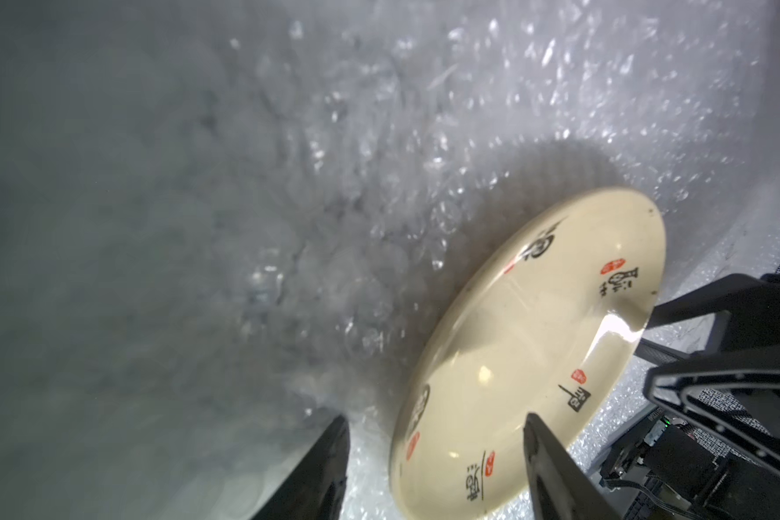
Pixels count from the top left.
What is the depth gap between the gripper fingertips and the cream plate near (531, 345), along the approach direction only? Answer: 3.9 centimetres
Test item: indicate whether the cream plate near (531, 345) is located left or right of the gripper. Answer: Right
